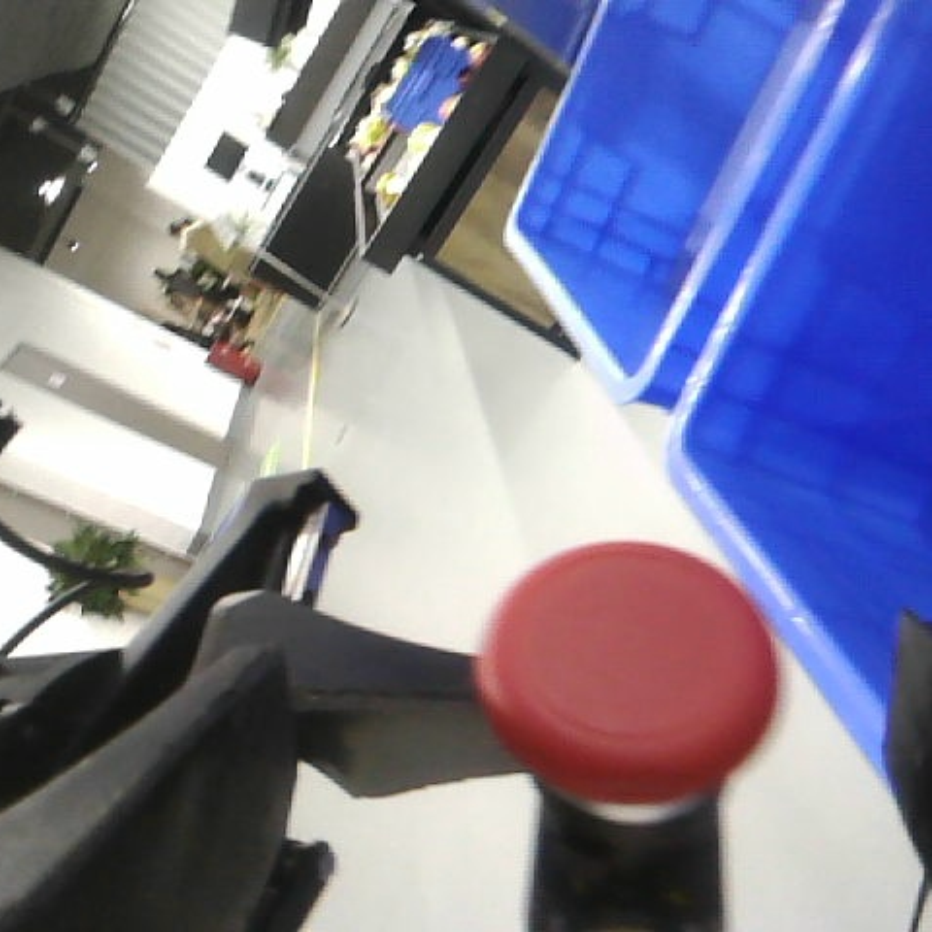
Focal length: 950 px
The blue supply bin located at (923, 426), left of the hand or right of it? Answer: right
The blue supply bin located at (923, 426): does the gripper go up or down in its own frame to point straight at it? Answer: down
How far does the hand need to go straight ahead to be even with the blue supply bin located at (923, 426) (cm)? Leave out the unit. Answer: 33.1
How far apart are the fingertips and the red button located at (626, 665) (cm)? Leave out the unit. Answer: 0.6
